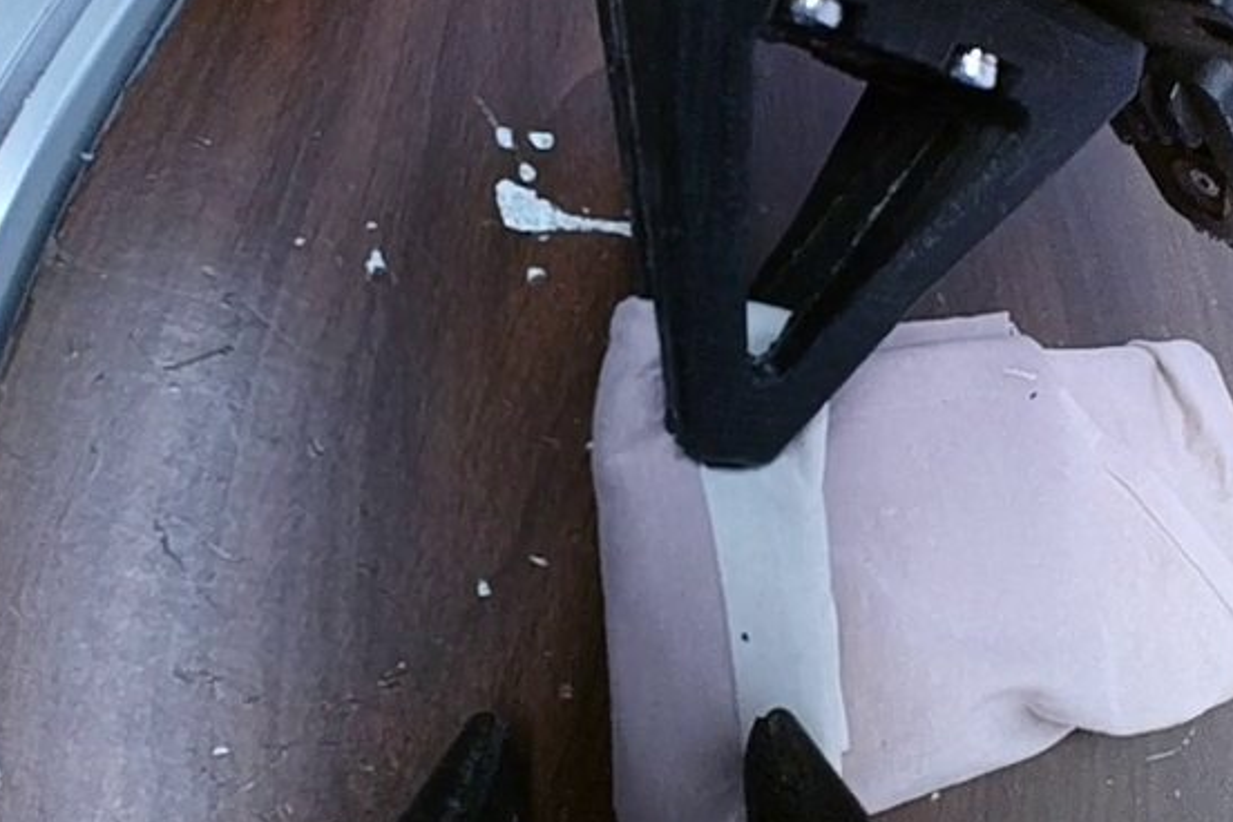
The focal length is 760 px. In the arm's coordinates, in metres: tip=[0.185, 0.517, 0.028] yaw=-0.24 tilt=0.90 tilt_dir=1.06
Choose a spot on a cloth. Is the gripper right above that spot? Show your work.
Cloth: pixel (1048, 526)
Where the gripper would land: (624, 747)
Offset right in the picture: about 0.094 m
Offset up in the picture: about 0.033 m
Picture right, in the arm's axes = (cos(yaw), sin(yaw)) = (cos(-0.24), sin(-0.24)) = (0.971, -0.238)
Picture up, in the arm's axes = (-sin(yaw), cos(yaw)) = (0.238, 0.971)
Move = offset right * picture right + offset up * picture up = 0.094 * (0.971, -0.238) + 0.033 * (0.238, 0.971) = (0.099, 0.010) m
Target = tip + move = (0.185, 0.517) + (0.099, 0.010) = (0.284, 0.527) m
Distance to move = sqrt(0.099^2 + 0.010^2) = 0.100 m
Lined up (within 0.02 m)? 0.100 >= 0.02, so no
